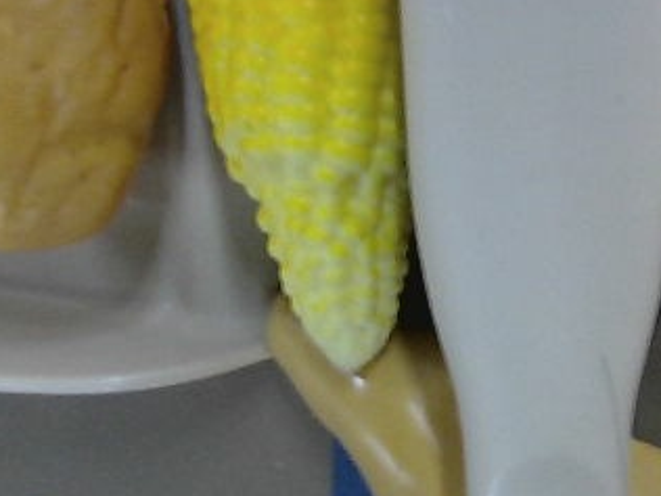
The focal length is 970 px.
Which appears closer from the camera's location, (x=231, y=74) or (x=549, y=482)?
(x=549, y=482)

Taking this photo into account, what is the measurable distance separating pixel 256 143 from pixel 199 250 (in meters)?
0.06

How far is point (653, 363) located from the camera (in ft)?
0.57

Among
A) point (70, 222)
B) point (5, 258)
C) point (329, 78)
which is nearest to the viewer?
point (329, 78)

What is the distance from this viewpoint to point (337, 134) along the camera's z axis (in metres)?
0.14

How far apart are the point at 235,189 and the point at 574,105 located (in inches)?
3.57

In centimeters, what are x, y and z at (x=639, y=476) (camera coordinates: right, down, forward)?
(4.6, 3.4, 14.1)

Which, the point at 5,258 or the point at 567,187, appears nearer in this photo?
the point at 567,187

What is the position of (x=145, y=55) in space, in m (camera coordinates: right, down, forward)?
(-0.030, -0.031, 0.163)

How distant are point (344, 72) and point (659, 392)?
87 mm

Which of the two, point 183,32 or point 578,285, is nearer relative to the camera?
point 578,285

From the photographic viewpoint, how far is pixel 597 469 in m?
0.12

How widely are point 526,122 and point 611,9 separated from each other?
17mm

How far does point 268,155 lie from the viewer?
0.14 metres

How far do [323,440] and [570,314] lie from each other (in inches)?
3.62

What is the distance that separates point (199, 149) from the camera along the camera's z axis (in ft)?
0.62

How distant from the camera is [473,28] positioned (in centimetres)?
11.3

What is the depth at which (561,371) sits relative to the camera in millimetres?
116

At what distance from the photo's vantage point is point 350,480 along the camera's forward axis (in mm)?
195

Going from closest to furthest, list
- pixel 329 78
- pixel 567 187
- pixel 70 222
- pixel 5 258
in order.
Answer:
pixel 567 187 → pixel 329 78 → pixel 70 222 → pixel 5 258

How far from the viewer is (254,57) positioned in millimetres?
138

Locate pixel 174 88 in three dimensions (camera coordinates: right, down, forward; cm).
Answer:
(-2.9, -3.0, 19.0)

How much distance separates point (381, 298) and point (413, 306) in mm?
11
